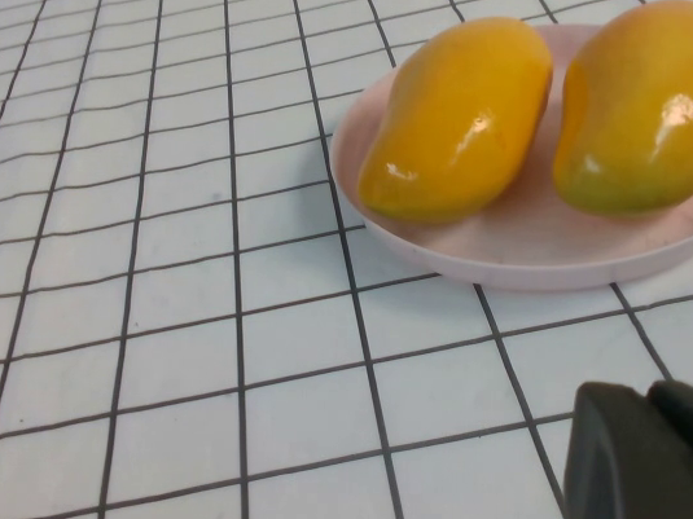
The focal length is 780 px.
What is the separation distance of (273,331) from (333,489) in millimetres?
76

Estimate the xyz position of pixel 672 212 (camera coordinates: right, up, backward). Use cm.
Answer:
(12.9, 1.8, -31.4)

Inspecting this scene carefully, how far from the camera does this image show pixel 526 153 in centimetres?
32.4

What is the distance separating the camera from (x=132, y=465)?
269 millimetres

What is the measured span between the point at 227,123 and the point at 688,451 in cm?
36.6

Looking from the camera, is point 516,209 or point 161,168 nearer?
point 516,209

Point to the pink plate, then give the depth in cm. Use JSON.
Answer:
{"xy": [533, 246], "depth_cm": 31.5}

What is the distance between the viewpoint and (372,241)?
0.335 meters

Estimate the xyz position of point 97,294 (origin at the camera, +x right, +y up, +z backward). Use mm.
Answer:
(-108, -15, -339)

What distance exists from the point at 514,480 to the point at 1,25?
520 millimetres

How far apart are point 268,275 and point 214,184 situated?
0.257 ft

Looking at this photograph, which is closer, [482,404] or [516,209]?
[482,404]

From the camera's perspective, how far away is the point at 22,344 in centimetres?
32.3

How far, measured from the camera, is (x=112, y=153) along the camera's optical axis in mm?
424

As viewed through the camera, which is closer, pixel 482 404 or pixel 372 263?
pixel 482 404

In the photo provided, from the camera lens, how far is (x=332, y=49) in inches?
18.51

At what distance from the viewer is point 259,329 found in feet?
1.008

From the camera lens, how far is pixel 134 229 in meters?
0.370
